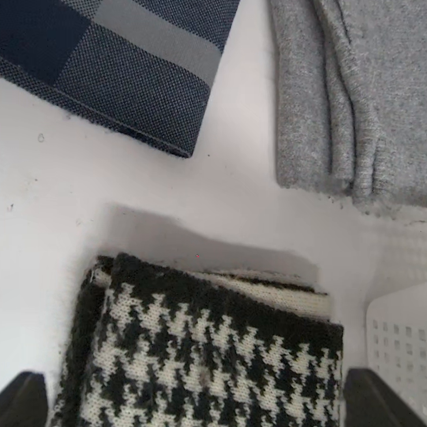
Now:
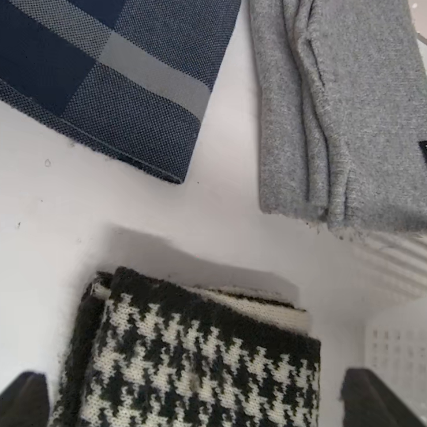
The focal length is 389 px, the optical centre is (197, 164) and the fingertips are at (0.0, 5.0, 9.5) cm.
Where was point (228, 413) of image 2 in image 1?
[242, 408]
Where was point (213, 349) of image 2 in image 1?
[225, 339]
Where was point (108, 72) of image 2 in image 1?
[105, 34]
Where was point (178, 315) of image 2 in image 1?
[185, 304]
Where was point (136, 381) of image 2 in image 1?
[140, 378]
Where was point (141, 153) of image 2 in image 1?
[144, 125]
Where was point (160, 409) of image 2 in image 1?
[167, 407]
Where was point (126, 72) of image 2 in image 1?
[125, 34]
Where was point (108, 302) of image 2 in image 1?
[108, 292]
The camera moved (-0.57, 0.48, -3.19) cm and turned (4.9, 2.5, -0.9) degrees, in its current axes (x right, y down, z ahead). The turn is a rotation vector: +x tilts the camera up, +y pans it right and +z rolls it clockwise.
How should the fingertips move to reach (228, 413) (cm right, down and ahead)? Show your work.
In image 1: (242, 408)
Lens distortion: small
With the camera's turn undone = (242, 408) rotated by (-4.9, -2.5, 0.9) degrees = (223, 457)
Shift in y = 457 - 413 = 44 px
Pixels from centre = 457 - 164 = 293 px
Depth = (focal length * move down - pixels from centre * move ahead) / shift = (389 * 0.48 - 293 * (-3.19)) / 44 = (186.72 - (-934.67)) / 44 = 1121.39 / 44 = 25.5 cm
Right of the camera ~ 2.1 cm
Down from the camera ~ 15.3 cm
Offset = (right, down, depth) - fingertips = (2.1, 15.3, 25.5) - (0.0, 5.0, 9.5) = (2.1, 10.3, 16.0) cm
If I closed now, would that point be between the fingertips? no
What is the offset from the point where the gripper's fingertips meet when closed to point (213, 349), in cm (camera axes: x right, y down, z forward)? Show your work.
In image 1: (225, 339)
Lens distortion: small
With the camera's turn undone = (225, 339) rotated by (-4.9, -2.5, 0.9) degrees = (206, 381)
Shift in y = 381 - 349 = 32 px
Pixels from centre = 381 - 164 = 217 px
Depth = (focal length * move down - pixels from centre * move ahead) / shift = (389 * 0.48 - 217 * (-3.19)) / 32 = (186.72 - (-692.23)) / 32 = 878.95 / 32 = 27.5 cm
Right of the camera ~ 1.1 cm
Down from the camera ~ 12.2 cm
Offset = (right, down, depth) - fingertips = (1.1, 12.2, 27.5) - (0.0, 5.0, 9.5) = (1.1, 7.2, 18.0) cm
If I closed now, would that point be between the fingertips? no
